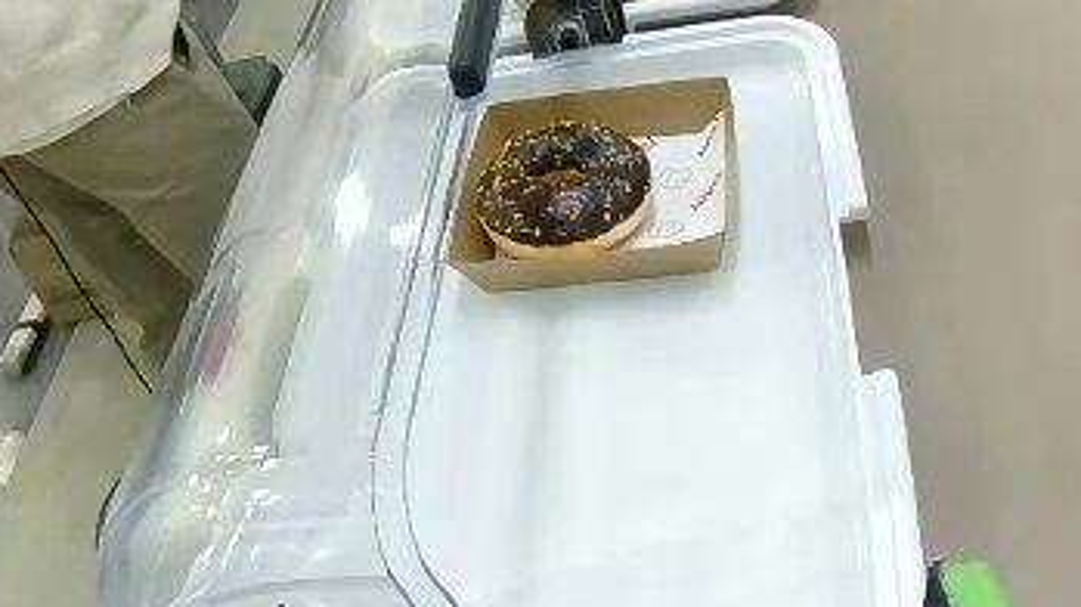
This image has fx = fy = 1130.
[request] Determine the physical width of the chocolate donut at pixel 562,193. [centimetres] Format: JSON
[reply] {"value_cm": 8.8}
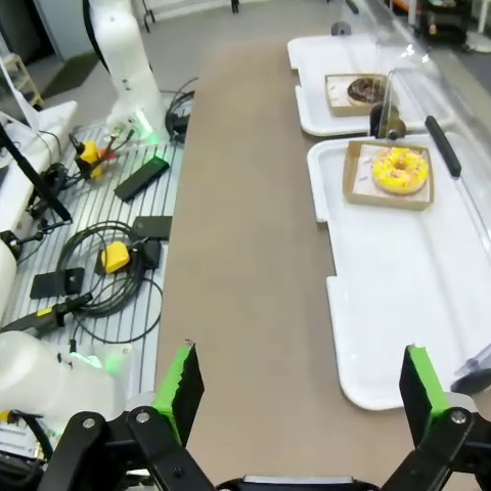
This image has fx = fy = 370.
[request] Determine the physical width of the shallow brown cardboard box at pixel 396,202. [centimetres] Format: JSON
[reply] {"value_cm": 15.1}
